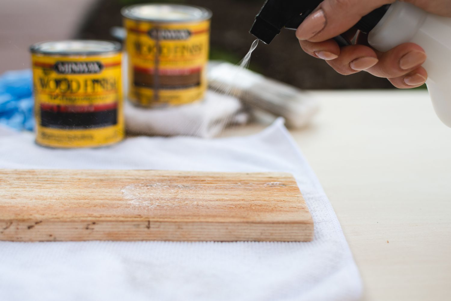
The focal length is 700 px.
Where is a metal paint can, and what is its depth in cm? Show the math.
Pixel: (78, 93)
Opposite edges: (72, 40), (82, 147)
Size in the image = √((82 - 72)² + (147 - 40)²) = 107 px
Actual size ≈ 9.9 cm
Distance = focal length · actual size / size in the image = 700 · 9.9 / 107 = 64.8 cm
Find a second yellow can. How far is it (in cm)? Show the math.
Pixel: (167, 54)
Opposite edges: (166, 105), (167, 5)
Size in the image = √((167 - 166)² + (105 - 5)²) = 100 px
Actual size ≈ 10.1 cm
Distance = focal length · actual size / size in the image = 700 · 10.1 / 100 = 70.7 cm
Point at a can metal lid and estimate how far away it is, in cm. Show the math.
Pixel: (76, 47)
Opposite edges: (29, 48), (121, 47)
Size in the image = √((121 - 29)² + (48 - 47)²) = 92 px
Actual size ≈ 8.6 cm
Distance = focal length · actual size / size in the image = 700 · 8.6 / 92 = 65.4 cm
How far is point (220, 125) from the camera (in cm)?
74.4
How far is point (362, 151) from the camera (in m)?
0.705
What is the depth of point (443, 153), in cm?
69.6
